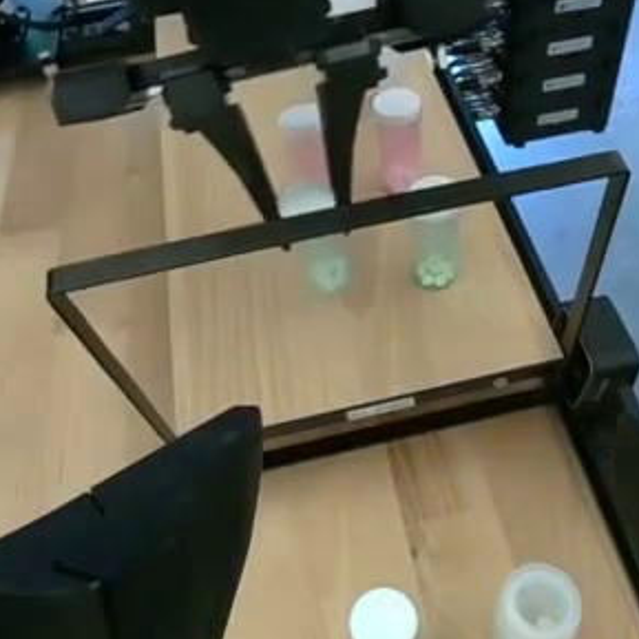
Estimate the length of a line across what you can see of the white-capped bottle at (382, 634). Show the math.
Real size ~ 2.7 cm
Opposite edges: (350, 634), (421, 634)
Size in pixels = 421 - 350 = 71 px
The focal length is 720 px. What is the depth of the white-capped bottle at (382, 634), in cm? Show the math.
Distance from the camera = focal length * real size / size in pixels = 720 * 2.7 / 71 = 27.4 cm
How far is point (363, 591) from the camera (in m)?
0.35
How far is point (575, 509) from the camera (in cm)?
36.3
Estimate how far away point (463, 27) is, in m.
0.30
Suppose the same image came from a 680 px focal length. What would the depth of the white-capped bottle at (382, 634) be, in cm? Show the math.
Distance from the camera = focal length * real size / size in pixels = 680 * 2.7 / 71 = 25.9 cm
